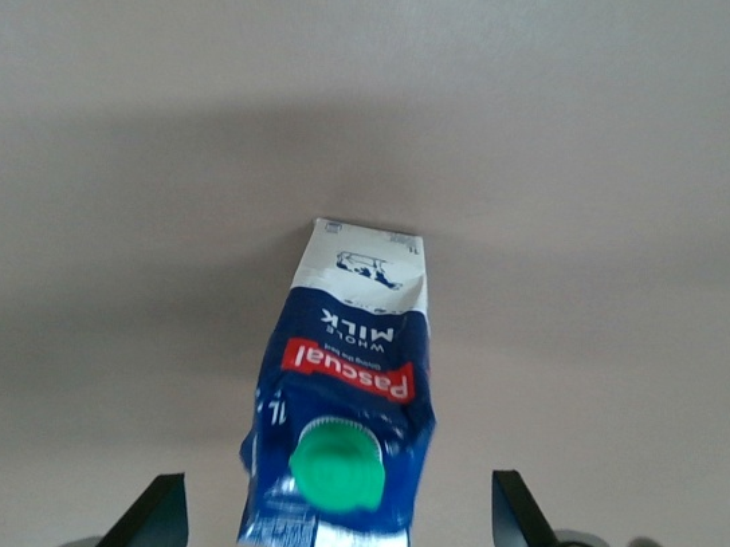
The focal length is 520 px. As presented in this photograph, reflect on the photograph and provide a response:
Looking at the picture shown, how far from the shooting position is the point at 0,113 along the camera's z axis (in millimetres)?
339

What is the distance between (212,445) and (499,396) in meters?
0.243

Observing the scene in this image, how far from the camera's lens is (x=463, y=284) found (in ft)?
1.236

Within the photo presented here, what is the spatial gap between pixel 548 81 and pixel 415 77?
0.273 feet

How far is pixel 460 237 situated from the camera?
1.194ft

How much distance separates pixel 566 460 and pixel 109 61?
455mm

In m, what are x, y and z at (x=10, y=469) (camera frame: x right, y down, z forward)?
(-0.310, 0.172, 0.448)

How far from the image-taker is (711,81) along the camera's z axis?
323 millimetres

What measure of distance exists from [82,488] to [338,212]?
0.343m

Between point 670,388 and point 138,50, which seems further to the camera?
point 670,388

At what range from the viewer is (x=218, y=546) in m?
0.480

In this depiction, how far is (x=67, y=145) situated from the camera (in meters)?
0.345

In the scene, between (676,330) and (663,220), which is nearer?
(663,220)

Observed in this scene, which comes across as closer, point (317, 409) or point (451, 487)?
point (317, 409)

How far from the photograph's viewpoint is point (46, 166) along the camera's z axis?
35.1 centimetres

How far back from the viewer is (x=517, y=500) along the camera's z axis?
0.127 m

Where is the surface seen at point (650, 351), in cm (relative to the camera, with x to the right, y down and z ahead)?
(22.1, 6.1, 39.4)

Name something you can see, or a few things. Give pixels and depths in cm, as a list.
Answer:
- carton (350, 372): 20.9 cm
